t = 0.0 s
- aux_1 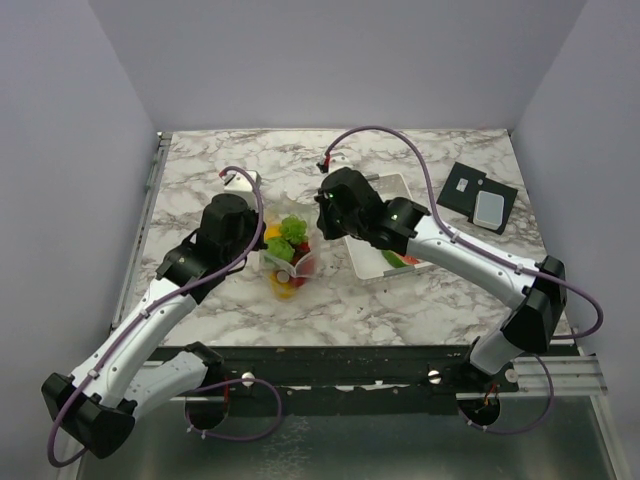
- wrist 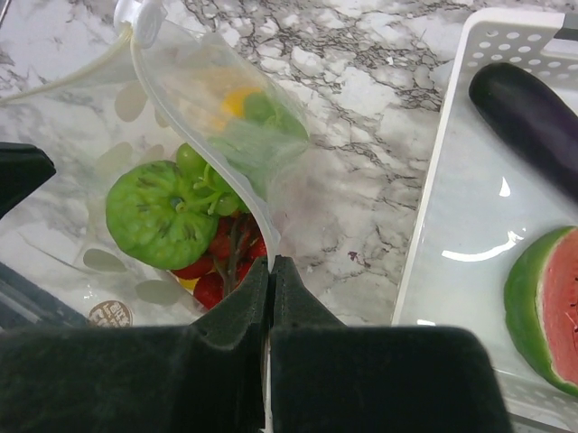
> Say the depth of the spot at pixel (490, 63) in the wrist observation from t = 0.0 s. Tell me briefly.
Estimated at 30.1 centimeters.
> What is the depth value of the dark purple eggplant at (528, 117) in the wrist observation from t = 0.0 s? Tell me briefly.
About 27.9 centimeters.
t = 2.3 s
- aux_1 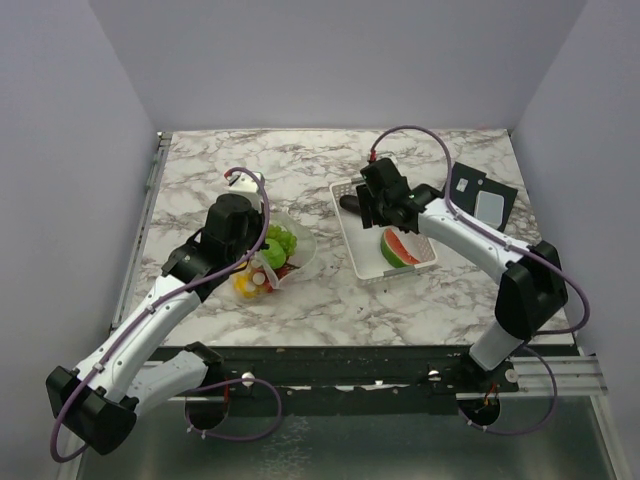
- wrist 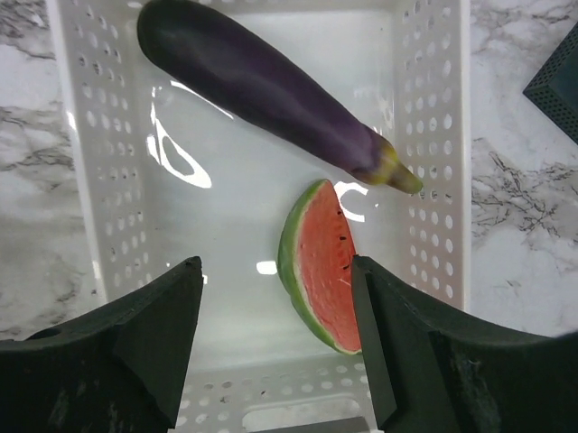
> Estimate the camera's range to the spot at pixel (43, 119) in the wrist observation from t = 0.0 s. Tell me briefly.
Roughly 42.6 centimeters.
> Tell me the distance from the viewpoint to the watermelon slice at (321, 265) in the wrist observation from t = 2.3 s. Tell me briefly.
I'd estimate 24.9 centimeters.
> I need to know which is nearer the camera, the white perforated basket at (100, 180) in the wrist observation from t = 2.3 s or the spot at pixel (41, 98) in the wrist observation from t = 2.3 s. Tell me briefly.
The white perforated basket at (100, 180) in the wrist observation from t = 2.3 s, it seems.
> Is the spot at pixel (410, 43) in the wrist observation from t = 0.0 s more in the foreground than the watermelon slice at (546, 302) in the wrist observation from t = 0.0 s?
no
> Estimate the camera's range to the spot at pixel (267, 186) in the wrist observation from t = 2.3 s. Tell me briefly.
It's roughly 26.6 centimeters from the lens.
